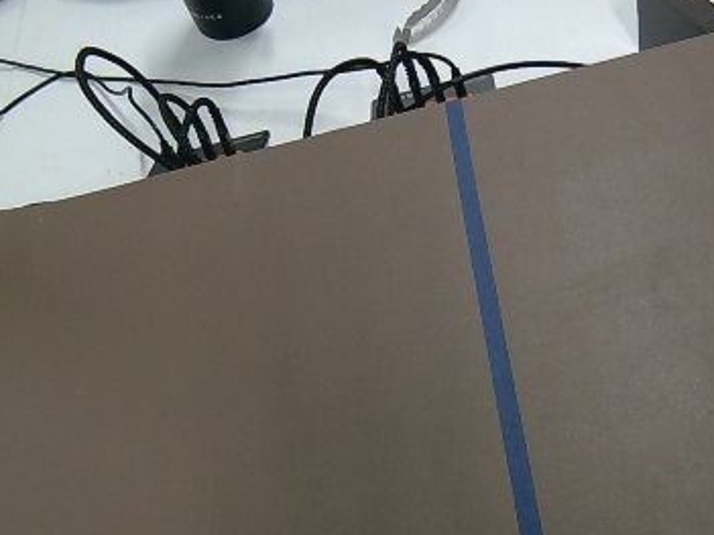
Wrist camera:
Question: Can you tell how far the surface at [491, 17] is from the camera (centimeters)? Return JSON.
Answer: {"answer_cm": 75.4}

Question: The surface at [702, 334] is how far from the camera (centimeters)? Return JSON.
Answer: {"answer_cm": 43.5}

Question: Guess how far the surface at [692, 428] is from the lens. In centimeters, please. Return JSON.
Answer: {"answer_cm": 41.1}

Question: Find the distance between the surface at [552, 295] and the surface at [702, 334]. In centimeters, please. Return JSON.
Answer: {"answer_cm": 7.6}

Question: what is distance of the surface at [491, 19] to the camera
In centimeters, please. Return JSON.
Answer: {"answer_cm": 75.2}

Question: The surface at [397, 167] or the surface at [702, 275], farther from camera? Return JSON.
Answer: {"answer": "surface at [397, 167]"}

